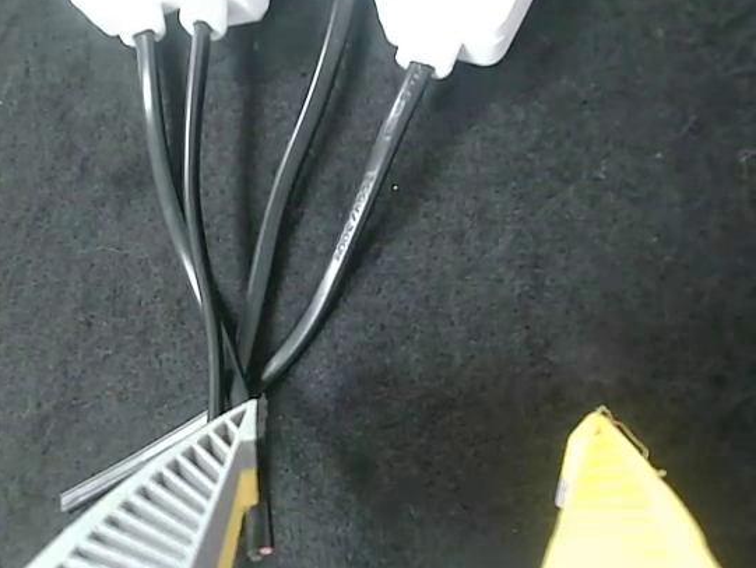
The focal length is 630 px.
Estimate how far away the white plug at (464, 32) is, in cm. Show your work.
Physical size ≈ 2.7 cm
Opposite edges: (384, 32), (516, 32)
Size in pixels = 516 - 384 = 132 px
Depth = focal length × physical size / size in pixels = 630 × 2.7 / 132 = 12.9 cm
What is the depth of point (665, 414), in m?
0.125
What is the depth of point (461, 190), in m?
0.142
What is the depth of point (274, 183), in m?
0.153
